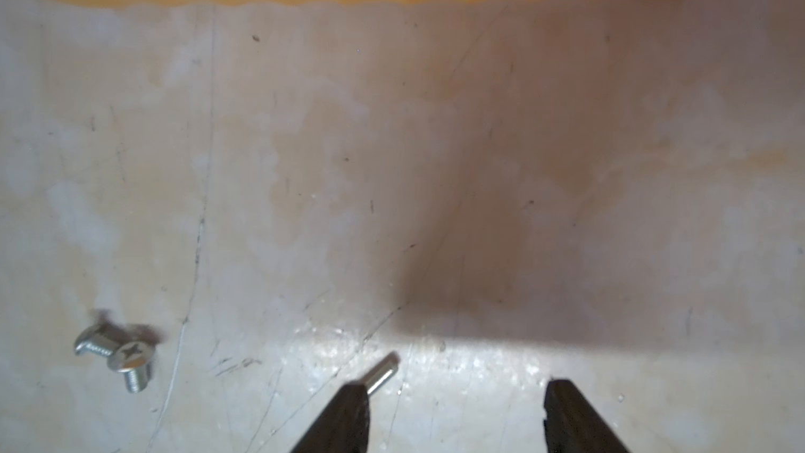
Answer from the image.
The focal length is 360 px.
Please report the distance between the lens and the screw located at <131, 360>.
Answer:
12 centimetres
